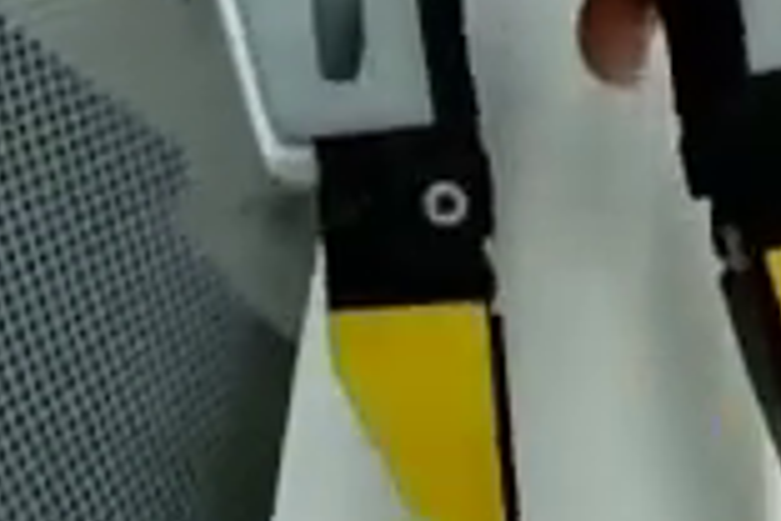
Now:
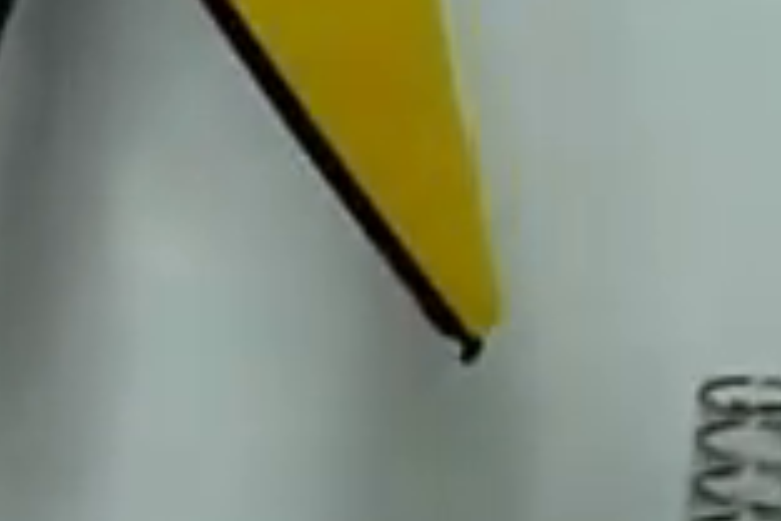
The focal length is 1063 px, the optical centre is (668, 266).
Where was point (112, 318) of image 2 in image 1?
[519, 258]
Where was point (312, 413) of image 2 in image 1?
[675, 310]
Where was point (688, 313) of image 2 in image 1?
out of view
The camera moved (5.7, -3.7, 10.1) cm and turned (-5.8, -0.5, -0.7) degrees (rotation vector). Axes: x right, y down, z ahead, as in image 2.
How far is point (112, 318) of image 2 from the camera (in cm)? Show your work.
In image 1: (519, 258)
Lens distortion: too large to triangulate
Depth ~ 15.8 cm
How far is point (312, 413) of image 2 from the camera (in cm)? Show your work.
In image 1: (675, 310)
Lens distortion: too large to triangulate
Depth ~ 15.2 cm
